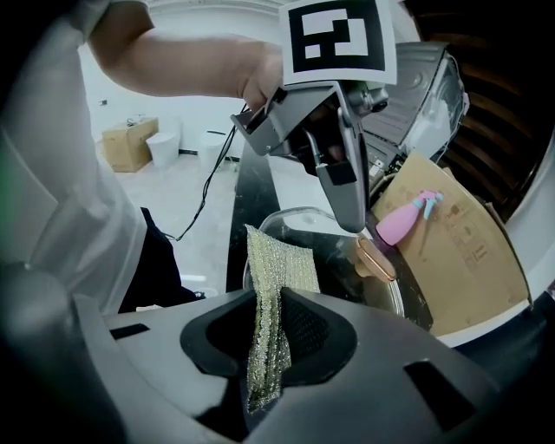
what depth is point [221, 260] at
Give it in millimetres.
1003 mm
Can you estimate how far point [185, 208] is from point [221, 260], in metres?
0.711 m
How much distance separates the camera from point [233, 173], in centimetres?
187.6 cm
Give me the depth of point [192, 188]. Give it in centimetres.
141.8 cm
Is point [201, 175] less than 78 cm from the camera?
no
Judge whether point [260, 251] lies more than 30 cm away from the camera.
no
